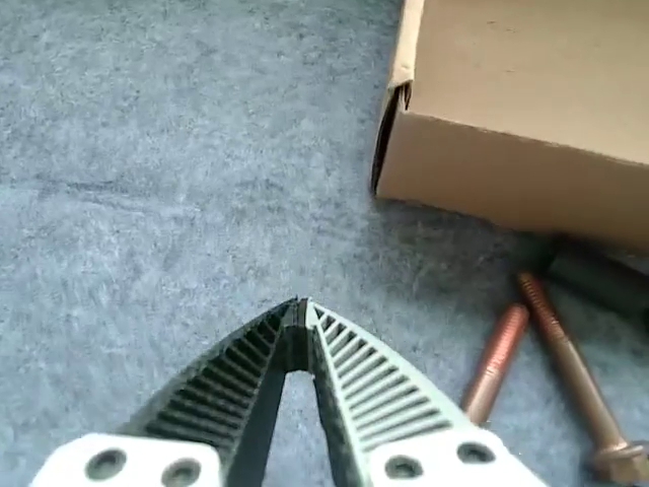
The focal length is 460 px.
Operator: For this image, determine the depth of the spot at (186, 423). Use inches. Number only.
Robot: 3.1
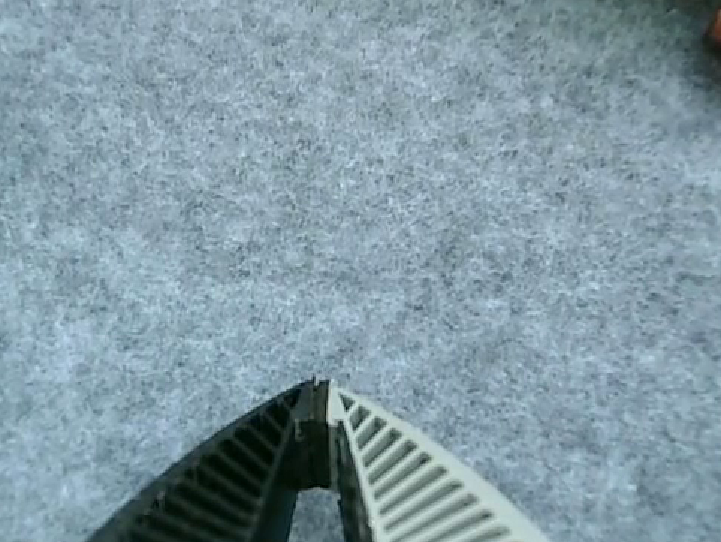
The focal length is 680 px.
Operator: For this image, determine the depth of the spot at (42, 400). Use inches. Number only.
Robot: 4.9
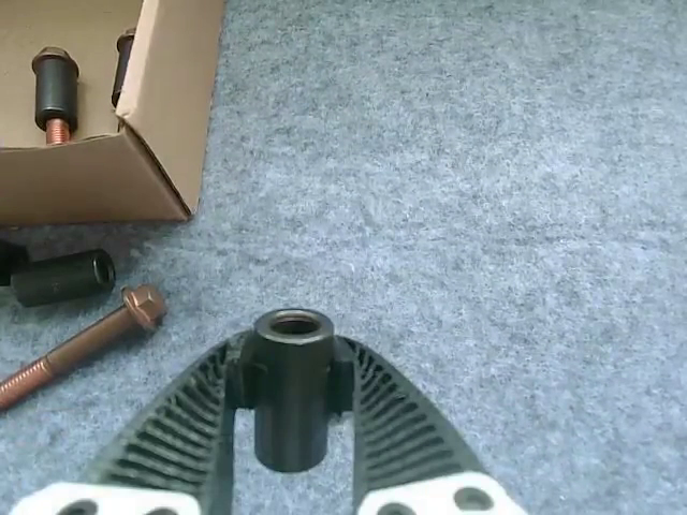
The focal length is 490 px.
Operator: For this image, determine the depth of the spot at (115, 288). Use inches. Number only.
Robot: 8.5
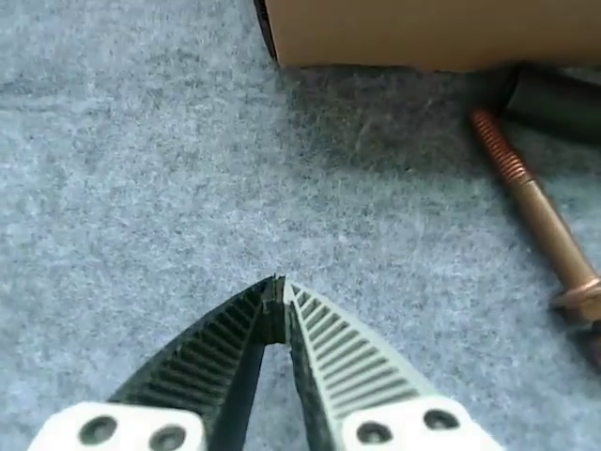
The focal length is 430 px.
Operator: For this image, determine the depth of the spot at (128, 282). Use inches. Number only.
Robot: 5.4
